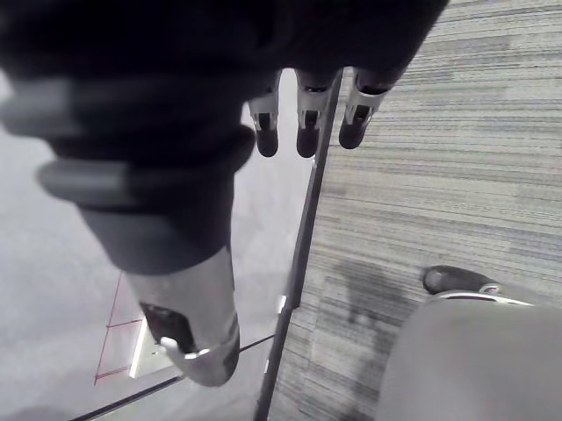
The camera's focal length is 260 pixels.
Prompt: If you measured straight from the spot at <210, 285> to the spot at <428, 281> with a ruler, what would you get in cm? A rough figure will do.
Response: 58 centimeters

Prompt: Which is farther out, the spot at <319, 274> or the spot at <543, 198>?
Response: the spot at <319, 274>

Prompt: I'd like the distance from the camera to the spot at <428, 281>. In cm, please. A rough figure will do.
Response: 53 centimeters

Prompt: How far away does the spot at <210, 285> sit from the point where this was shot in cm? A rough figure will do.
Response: 7 centimeters

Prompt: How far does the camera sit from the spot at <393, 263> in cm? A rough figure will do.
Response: 57 centimeters

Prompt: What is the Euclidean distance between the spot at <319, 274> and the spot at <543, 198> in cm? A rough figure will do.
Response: 45 centimeters

